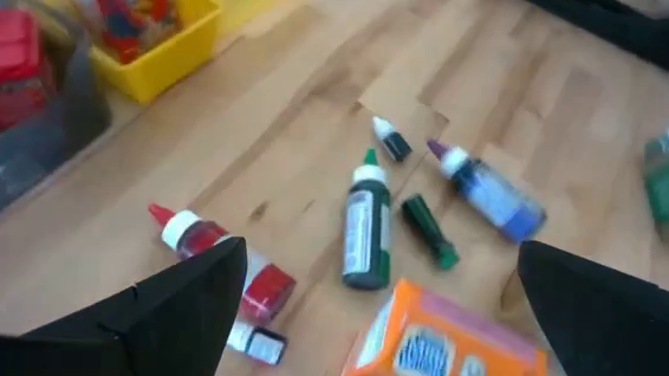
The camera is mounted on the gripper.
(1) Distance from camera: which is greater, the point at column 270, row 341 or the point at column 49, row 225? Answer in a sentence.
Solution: The point at column 49, row 225 is more distant.
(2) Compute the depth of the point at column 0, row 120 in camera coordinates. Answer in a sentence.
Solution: I'd say 26.3cm.
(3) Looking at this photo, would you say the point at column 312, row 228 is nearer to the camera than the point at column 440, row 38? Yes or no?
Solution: yes
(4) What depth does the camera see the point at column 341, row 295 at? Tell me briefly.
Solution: 28.5cm, roughly.
